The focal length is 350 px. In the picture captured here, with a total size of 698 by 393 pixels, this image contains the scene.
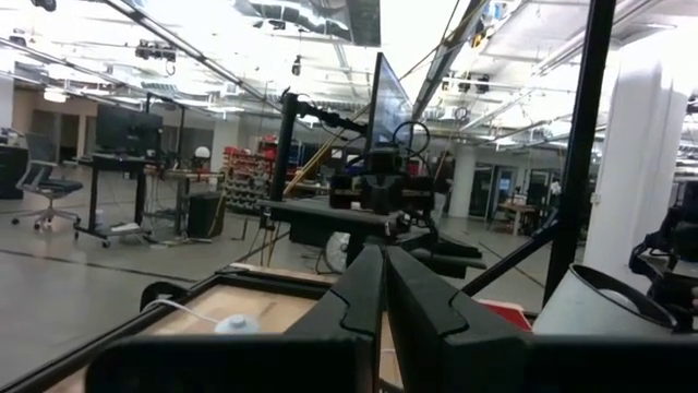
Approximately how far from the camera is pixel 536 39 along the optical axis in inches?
150.40

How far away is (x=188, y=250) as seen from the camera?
325.8 centimetres

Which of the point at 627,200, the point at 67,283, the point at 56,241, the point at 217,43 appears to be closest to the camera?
the point at 67,283

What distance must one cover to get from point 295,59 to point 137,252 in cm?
280.2

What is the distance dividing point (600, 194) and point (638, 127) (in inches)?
28.63

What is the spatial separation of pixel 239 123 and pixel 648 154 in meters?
4.579

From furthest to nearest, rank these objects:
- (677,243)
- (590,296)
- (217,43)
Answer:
1. (217,43)
2. (677,243)
3. (590,296)

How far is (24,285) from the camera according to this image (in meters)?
2.315

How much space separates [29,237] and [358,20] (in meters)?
3.580

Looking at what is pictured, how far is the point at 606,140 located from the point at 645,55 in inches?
32.45

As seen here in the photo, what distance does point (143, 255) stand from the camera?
118.18 inches

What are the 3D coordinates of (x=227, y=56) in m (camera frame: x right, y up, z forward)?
(-1.543, 1.778, 4.344)

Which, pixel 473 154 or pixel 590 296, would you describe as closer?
pixel 590 296

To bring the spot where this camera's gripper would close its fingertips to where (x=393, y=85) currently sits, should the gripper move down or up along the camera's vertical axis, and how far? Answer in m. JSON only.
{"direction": "up", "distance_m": 0.419}

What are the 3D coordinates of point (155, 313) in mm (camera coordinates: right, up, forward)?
(-372, -214, 662)

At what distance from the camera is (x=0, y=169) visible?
143.81 inches

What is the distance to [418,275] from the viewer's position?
8.3cm

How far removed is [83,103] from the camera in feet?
13.980

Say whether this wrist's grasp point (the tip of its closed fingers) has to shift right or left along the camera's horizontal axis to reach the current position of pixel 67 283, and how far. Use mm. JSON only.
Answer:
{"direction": "left", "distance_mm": 1965}

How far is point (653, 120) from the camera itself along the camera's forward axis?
10.983ft

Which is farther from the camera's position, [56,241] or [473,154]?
[473,154]

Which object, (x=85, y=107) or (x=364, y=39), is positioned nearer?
(x=364, y=39)

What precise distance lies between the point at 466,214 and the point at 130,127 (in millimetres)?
4153

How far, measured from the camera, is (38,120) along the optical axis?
4.195 metres

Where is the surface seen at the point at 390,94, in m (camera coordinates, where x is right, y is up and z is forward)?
(0.133, 0.363, 1.215)

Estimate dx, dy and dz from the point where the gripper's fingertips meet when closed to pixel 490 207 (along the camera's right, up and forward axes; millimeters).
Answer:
(1808, -83, 4539)

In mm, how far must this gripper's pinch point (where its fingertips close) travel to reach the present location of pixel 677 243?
861
